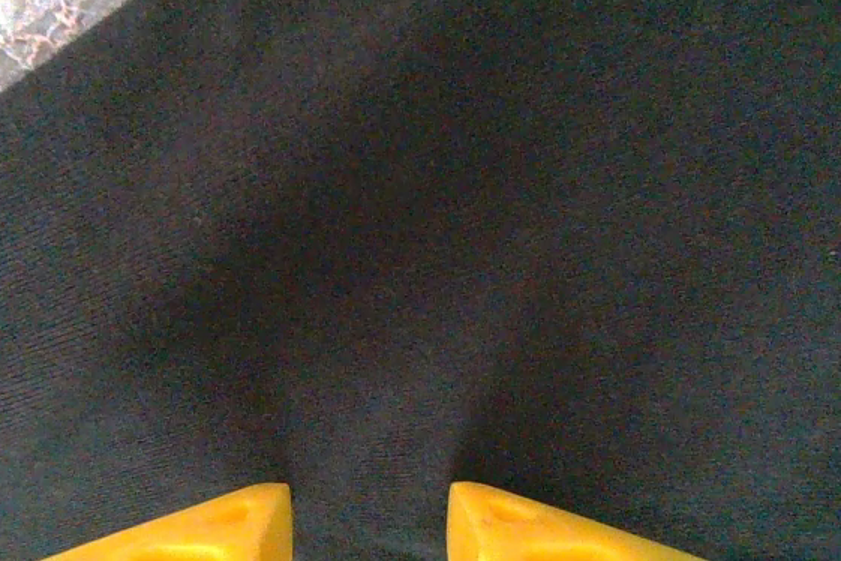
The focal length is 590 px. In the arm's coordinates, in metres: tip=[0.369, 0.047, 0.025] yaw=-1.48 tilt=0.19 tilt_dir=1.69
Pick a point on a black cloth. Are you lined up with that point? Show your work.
Black cloth: pixel (366, 222)
Going straight down, the gripper lands at: (379, 470)
Gap right in the image ~ -0.002 m
Gap up in the image ~ 0.045 m
Image right, in the arm's axes = (cos(yaw), sin(yaw)) = (cos(-1.48), sin(-1.48)) = (0.091, -0.996)
Image up, in the arm's axes = (-sin(yaw), cos(yaw)) = (0.996, 0.091)
Move = gap right * image right + gap up * image up = -0.002 * (0.091, -0.996) + 0.045 * (0.996, 0.091) = (0.045, 0.006) m
New position = tip + move = (0.369, 0.047) + (0.045, 0.006) = (0.414, 0.053) m
Distance to move = sqrt(0.045**2 + 0.006**2) = 0.045 m
Lined up (within 0.02 m)? 0.045 >= 0.02, so no
